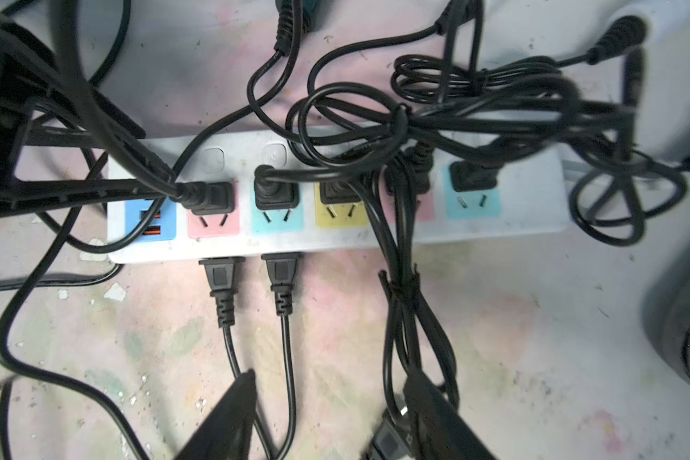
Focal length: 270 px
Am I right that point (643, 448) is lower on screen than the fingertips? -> Yes.
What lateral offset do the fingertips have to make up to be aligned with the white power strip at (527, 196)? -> I'd say 132 mm to the right.
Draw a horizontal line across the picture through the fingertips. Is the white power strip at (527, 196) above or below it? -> The white power strip at (527, 196) appears above the fingertips in the picture.
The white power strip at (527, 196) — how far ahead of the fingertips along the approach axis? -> Approximately 103 mm.
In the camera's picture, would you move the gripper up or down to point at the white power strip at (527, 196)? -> Head up to aim at the white power strip at (527, 196).
